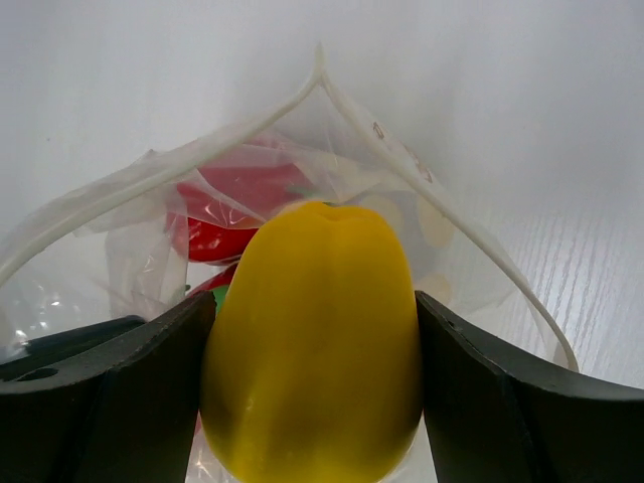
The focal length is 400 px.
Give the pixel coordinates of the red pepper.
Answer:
(217, 226)

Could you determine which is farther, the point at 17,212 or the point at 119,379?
the point at 17,212

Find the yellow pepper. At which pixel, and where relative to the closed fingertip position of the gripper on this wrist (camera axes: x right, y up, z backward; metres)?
(318,403), offset (0.003, -0.020, 0.049)

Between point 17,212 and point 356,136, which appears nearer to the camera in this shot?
point 356,136

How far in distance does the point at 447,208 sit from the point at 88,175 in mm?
300

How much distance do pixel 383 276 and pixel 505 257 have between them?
158mm

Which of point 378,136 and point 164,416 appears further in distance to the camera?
point 378,136

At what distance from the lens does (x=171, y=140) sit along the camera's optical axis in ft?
1.02

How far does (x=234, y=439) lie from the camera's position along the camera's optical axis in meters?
0.10

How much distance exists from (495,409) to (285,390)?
0.05 meters

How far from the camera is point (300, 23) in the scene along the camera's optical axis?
0.27m

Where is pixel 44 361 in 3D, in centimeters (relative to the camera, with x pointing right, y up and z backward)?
(-7.5, -3.1, -10.5)

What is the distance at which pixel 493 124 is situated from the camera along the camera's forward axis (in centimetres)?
23.6

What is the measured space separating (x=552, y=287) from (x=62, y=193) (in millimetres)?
396

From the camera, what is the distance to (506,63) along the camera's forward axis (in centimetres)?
23.1

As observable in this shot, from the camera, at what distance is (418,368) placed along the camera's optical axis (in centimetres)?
11.6

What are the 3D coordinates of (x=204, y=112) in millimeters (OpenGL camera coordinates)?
(-89, 101, -299)

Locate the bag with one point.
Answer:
[131, 252]

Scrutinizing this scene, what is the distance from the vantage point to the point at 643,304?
21.8 cm

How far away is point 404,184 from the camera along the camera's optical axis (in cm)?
25.4
